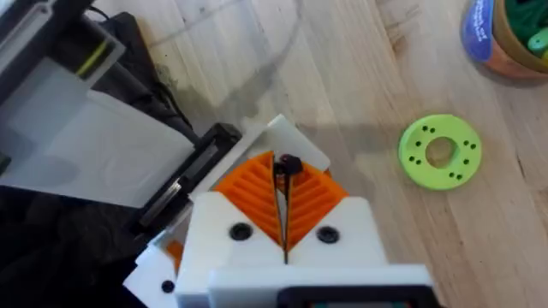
Compared to 0.2 m, is the green perforated disc located at [439, 151] wider? Reply YES or NO. NO
quick check: the green perforated disc located at [439, 151] or the bucket located at [501, 38] closer to cam? bucket
